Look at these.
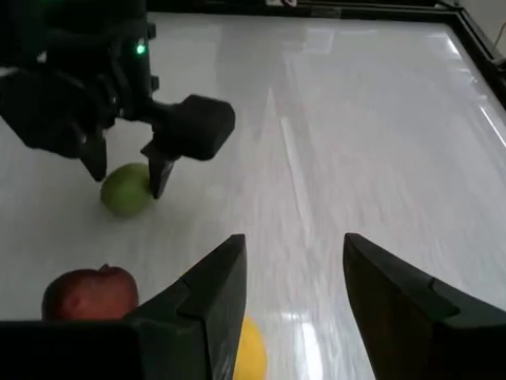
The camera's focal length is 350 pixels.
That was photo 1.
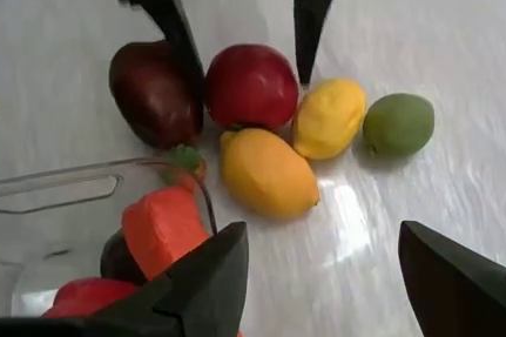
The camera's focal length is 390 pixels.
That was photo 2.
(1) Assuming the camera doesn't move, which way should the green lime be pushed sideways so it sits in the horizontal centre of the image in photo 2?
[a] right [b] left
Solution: [b]
